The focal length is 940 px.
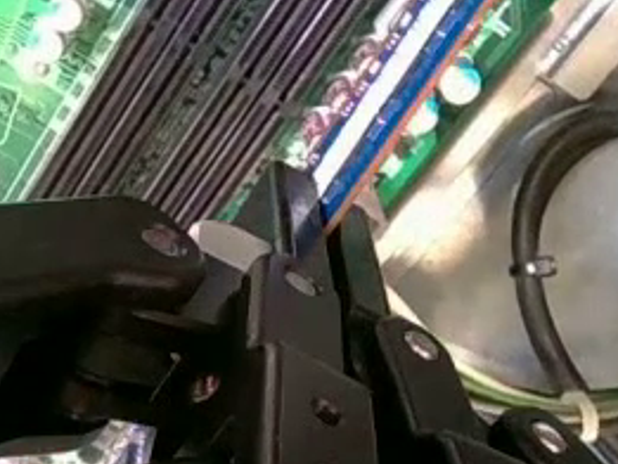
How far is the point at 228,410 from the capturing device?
0.319ft

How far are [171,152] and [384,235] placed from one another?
0.06m

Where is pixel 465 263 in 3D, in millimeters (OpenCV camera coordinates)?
(38, 8, 228)

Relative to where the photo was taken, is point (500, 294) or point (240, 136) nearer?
point (240, 136)

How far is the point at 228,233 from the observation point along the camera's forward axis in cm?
13.1

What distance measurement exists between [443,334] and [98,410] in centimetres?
14.6

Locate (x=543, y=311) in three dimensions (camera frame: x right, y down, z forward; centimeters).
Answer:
(5.2, 1.8, 20.9)

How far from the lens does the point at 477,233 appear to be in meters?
0.22

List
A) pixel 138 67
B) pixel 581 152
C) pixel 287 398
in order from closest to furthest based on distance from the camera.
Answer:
1. pixel 287 398
2. pixel 138 67
3. pixel 581 152

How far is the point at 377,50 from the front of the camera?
185 millimetres

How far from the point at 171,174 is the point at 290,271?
81 millimetres

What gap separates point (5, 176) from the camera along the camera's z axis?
197 millimetres

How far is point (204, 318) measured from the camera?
0.11 m

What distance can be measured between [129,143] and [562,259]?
109 mm

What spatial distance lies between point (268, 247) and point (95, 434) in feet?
0.12

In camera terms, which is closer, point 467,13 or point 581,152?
point 467,13

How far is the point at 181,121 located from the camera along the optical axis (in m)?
0.19

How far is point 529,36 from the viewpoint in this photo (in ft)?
0.65

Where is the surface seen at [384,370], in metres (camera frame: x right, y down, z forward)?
(0.009, 0.017, 0.116)

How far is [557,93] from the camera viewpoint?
20.9 centimetres

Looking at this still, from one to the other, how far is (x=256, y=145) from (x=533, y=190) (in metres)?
0.06

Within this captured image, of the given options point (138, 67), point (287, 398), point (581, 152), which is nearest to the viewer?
point (287, 398)
